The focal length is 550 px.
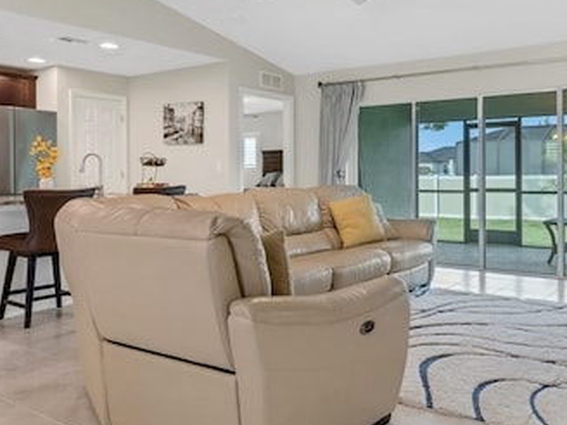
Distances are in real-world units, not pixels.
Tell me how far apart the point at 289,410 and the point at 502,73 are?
5080mm

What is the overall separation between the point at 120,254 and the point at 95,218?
0.64ft

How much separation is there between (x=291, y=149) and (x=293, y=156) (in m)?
0.10

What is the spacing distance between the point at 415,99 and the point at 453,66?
637 mm

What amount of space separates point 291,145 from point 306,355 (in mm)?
6033

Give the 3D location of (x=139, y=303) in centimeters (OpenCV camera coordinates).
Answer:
(-48, 31, 205)

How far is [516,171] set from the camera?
5816 mm

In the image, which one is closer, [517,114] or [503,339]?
[503,339]

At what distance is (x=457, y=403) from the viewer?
2.47 m

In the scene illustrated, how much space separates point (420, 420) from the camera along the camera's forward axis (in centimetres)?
235

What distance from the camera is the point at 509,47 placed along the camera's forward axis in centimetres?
563

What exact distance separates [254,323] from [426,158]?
17.6 feet

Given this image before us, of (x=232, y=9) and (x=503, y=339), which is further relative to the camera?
(x=232, y=9)

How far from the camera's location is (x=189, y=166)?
733 cm

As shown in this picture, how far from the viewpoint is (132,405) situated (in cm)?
222

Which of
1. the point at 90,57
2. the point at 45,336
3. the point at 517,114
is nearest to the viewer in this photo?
the point at 45,336

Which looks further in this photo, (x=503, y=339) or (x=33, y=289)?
(x=33, y=289)

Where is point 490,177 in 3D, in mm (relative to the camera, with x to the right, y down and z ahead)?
(2370, -407, 6032)

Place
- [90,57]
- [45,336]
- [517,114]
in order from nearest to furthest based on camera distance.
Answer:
[45,336]
[517,114]
[90,57]

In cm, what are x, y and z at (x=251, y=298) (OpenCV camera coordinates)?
(-9, 27, 183)

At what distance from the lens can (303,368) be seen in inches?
72.6

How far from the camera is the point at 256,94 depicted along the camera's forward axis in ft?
23.8

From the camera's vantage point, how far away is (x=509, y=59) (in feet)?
18.5
